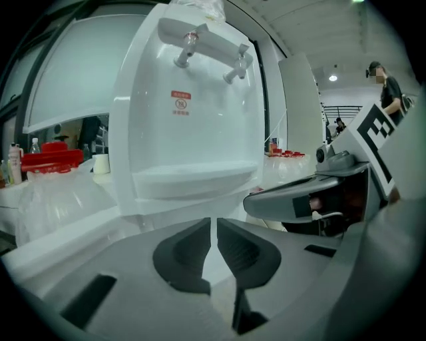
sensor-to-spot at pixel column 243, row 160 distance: 23.8 cm
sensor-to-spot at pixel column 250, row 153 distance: 23.8 cm
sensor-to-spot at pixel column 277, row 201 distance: 8.4 cm
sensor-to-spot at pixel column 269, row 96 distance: 111.0 cm
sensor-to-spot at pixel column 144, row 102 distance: 11.0 cm
